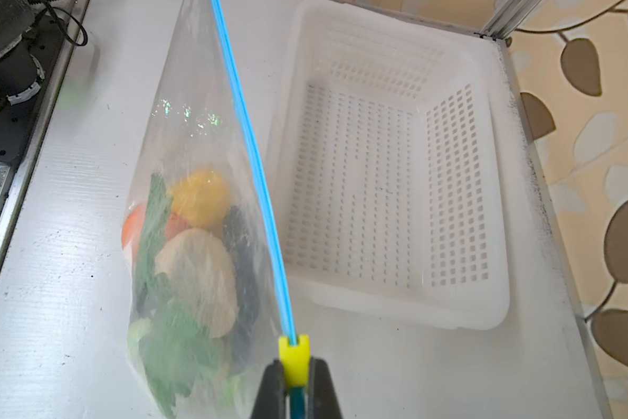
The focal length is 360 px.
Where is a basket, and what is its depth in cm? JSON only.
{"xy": [381, 147], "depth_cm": 51.4}
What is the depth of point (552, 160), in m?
0.59
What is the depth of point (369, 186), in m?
0.48
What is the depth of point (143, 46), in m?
0.50
